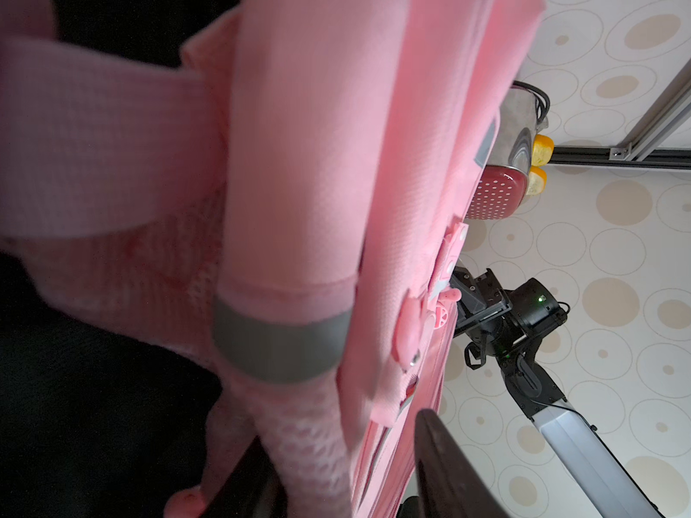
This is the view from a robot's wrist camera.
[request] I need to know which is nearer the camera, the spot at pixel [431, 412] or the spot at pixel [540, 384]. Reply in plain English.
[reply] The spot at pixel [431, 412] is closer.
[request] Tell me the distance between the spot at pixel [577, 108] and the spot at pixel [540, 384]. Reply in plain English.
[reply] About 546 mm.
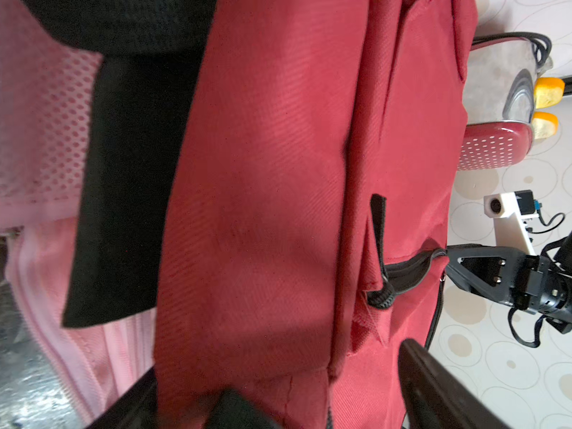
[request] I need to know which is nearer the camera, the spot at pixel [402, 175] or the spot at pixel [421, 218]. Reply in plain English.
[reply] The spot at pixel [402, 175] is closer.
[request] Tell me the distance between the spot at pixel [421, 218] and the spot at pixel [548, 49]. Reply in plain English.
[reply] About 455 mm.
